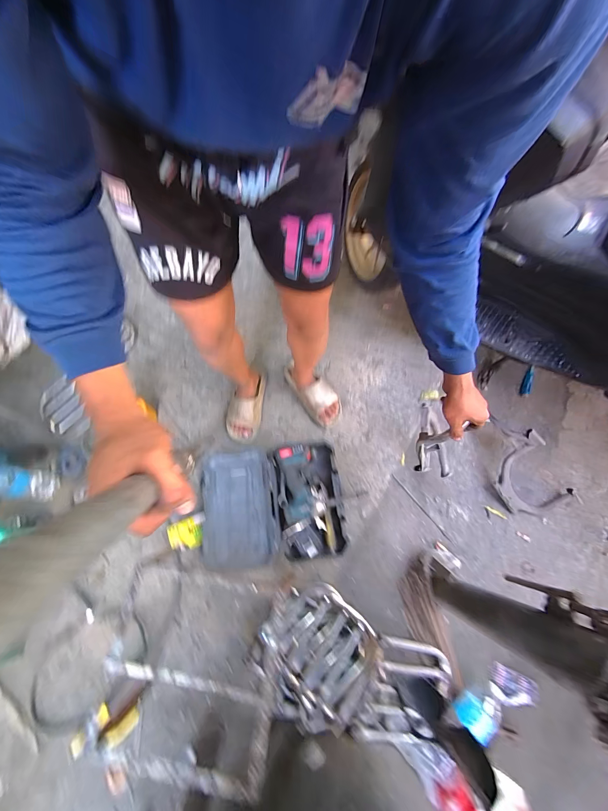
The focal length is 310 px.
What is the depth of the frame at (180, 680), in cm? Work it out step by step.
Endpoints: (286, 572), (255, 805)
Physical span ≈ 51.8 cm
Span in pixels = √((286 - 255)² + (805 - 572)²) = 235 px
Distance = focal length × physical span / span in pixels = 310 × 51.8 / 235 = 68.3 cm
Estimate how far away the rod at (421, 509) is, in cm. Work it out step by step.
Endpoints: (392, 475), (453, 544)
Physical span ≈ 31.5 cm
Span in pixels = √((453 - 392)² + (544 - 475)²) = 92 px
Distance = focal length × physical span / span in pixels = 310 × 31.5 / 92 = 106.1 cm
